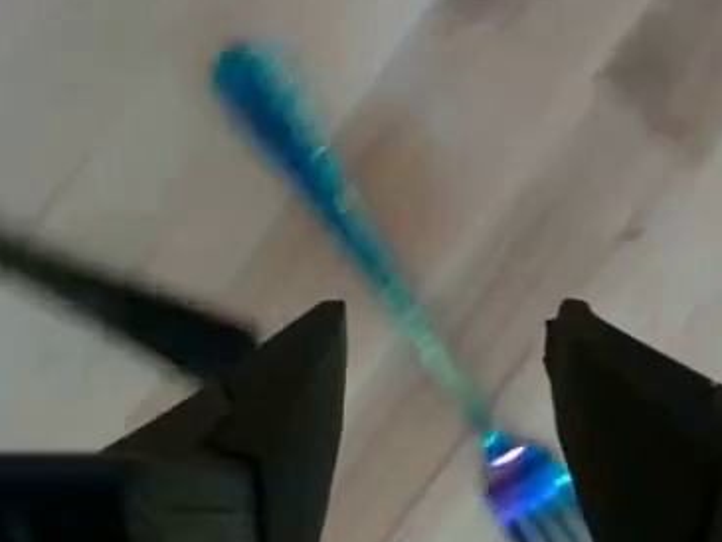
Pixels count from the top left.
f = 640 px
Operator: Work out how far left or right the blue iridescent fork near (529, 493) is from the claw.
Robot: Right: 3.1 cm.
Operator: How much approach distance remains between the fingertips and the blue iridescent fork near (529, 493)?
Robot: Approximately 4.7 cm.
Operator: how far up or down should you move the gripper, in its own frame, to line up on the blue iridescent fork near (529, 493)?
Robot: Down: 8.1 cm.
